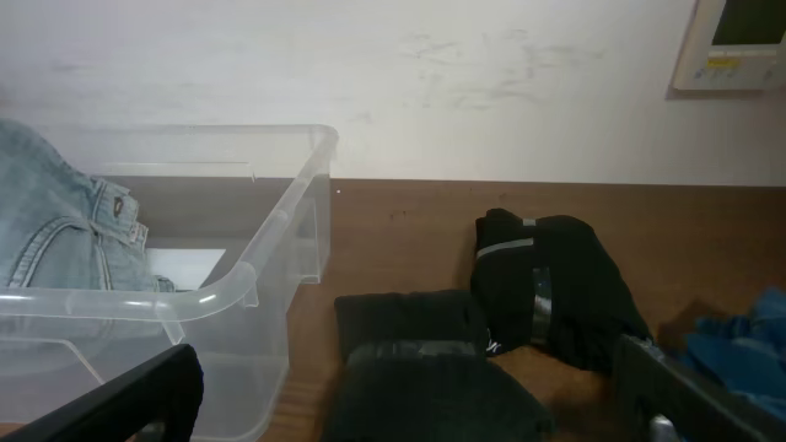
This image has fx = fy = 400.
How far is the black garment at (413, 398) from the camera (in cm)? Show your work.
Actual size ≈ 12.3 cm
Edges: (335, 398), (533, 398)
Size in pixels = 533 - 335 = 198 px
Depth = focal length * actual size / size in pixels = 400 * 12.3 / 198 = 24.8 cm
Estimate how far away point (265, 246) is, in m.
0.224
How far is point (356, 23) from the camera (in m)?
0.524
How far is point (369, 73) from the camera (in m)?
0.554
